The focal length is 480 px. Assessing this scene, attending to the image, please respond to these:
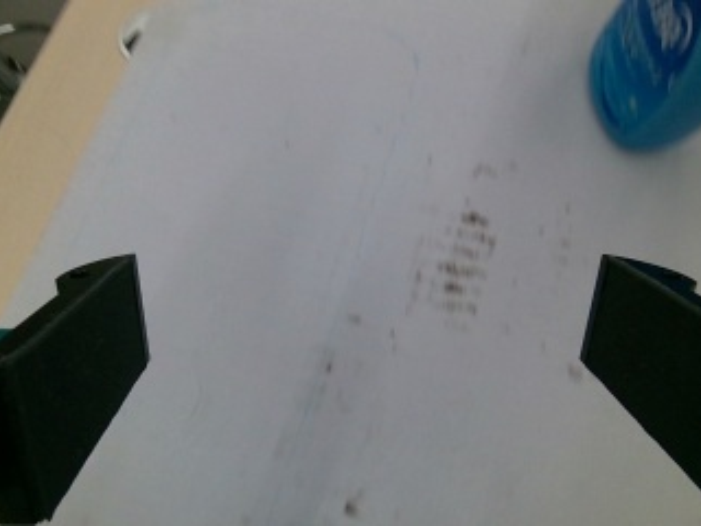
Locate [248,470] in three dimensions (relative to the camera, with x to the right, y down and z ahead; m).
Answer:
(-0.056, 0.113, 0.255)

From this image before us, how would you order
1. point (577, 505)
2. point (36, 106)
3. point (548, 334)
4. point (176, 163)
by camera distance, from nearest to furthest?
1. point (577, 505)
2. point (548, 334)
3. point (176, 163)
4. point (36, 106)

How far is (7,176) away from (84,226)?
91 mm

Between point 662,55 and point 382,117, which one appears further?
point 382,117

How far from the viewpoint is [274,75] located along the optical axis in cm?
34.2

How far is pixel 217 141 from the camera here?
1.063 feet

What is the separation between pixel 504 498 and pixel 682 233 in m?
0.192

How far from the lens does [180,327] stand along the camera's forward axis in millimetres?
281

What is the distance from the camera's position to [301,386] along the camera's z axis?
0.270 m

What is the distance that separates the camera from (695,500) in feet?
0.826

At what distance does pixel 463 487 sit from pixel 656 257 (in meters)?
0.178

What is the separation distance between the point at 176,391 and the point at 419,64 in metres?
0.273

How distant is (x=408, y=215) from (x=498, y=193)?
0.059m

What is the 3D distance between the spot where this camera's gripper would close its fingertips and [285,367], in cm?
17.3

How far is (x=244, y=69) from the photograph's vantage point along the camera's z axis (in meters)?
0.345

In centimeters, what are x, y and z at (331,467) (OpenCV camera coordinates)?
(-1.0, 11.0, 25.6)

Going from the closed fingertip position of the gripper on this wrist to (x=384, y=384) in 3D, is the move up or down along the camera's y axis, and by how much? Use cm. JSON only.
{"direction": "down", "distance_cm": 6.1}

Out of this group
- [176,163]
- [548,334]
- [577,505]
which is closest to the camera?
[577,505]

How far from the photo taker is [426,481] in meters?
0.254

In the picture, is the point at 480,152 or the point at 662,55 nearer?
the point at 662,55

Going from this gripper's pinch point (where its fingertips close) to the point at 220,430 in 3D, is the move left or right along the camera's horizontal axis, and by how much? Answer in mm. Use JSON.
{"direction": "left", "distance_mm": 76}

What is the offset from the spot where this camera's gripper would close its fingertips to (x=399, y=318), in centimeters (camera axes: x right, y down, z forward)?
(2.6, 2.6, 16.8)

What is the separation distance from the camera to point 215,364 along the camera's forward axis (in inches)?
10.77

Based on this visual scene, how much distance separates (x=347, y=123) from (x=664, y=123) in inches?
7.39

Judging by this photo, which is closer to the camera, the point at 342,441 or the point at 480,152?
the point at 342,441

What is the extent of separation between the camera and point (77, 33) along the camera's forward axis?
37.7cm

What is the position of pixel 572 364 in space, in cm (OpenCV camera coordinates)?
(12.4, 5.7, 27.4)
